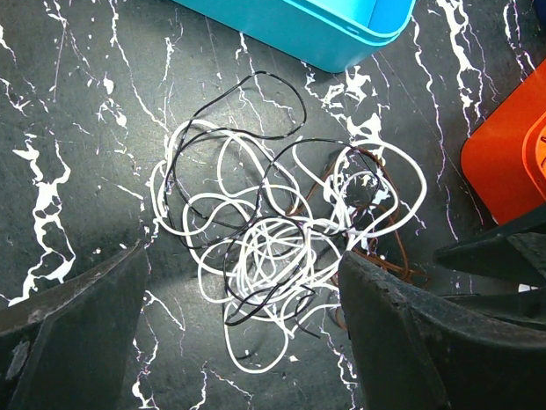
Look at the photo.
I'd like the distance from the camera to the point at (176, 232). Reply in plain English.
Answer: I'd say 0.232 m.
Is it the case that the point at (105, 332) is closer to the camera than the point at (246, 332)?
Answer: Yep
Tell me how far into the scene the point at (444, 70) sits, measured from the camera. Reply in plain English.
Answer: About 0.303 m.
